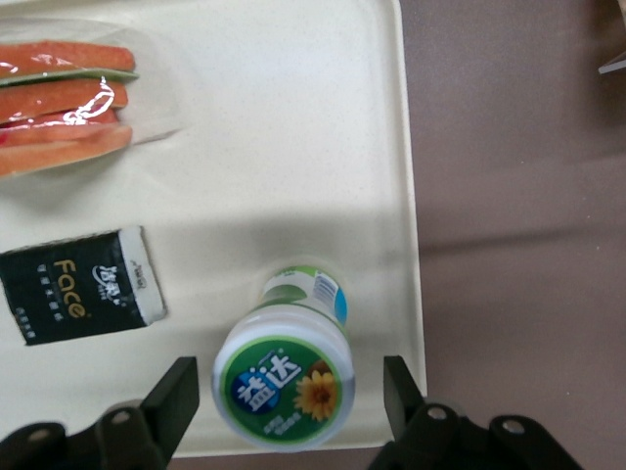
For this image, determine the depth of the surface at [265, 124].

Maybe 20.0cm.

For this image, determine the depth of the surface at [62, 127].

Maybe 16.7cm.

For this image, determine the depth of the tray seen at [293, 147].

Maybe 20.1cm.

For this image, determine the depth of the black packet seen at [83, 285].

Maybe 19.4cm.

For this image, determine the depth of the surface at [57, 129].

Maybe 16.6cm.

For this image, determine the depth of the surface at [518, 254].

Maybe 20.6cm.

